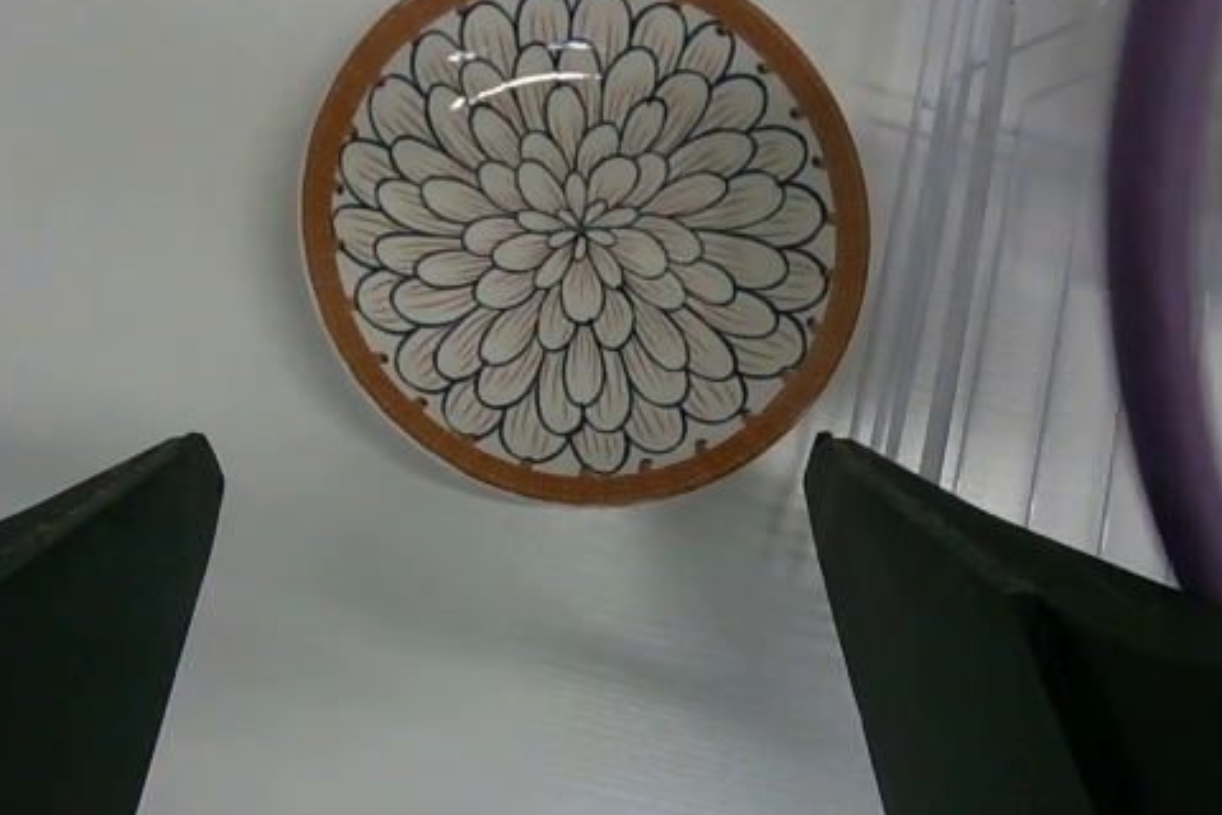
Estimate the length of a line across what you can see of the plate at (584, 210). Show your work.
Real size ~ 20.2 cm
Edge pixels: (304, 224), (866, 224)
Size in pixels = 866 - 304 = 562 px
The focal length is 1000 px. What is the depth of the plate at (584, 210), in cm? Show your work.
Distance = focal length * real size / size in pixels = 1000 * 20.2 / 562 = 35.9 cm
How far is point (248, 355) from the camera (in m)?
0.36
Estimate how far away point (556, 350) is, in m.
0.37
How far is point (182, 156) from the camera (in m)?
0.37
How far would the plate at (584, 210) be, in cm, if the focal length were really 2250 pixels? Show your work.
Distance = focal length * real size / size in pixels = 2250 * 20.2 / 562 = 80.9 cm
